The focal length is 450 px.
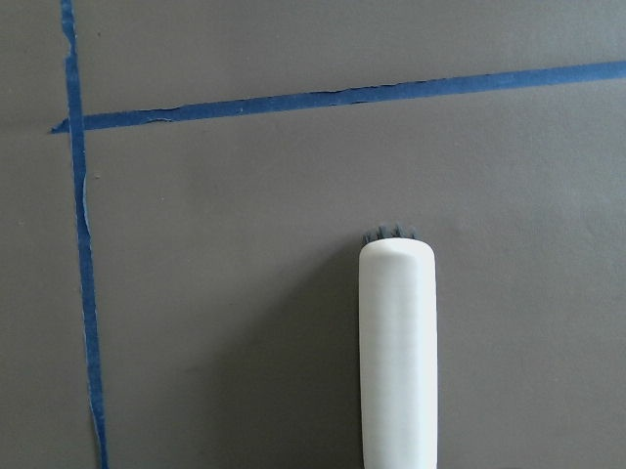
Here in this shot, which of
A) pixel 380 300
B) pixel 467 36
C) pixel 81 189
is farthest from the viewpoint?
pixel 81 189

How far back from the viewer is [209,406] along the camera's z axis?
0.31m

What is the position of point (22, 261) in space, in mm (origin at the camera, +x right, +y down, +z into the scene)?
(-204, 20, 315)

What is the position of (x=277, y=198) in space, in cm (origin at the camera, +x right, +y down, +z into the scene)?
(-2.4, -2.2, 29.6)

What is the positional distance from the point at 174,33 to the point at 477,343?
0.926 ft

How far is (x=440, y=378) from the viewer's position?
29.0cm

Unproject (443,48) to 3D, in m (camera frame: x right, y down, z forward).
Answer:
(0.081, -0.116, 0.283)

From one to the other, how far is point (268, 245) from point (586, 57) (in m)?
0.23

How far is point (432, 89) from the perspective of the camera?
28.4 cm

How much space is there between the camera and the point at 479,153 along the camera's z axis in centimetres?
28.3

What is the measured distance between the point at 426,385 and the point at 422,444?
30mm

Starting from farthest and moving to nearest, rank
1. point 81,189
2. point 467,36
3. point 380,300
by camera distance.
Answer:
point 81,189 → point 467,36 → point 380,300

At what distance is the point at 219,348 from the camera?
304 millimetres

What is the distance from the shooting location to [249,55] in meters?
0.29

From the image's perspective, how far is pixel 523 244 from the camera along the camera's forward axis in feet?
0.93

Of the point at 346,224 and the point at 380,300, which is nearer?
the point at 380,300

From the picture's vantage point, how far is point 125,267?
0.31 m

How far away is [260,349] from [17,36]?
0.27m

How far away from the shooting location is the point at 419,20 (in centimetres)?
28.3

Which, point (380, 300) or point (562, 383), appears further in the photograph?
point (562, 383)

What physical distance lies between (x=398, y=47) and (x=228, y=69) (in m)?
0.11

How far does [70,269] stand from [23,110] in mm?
114
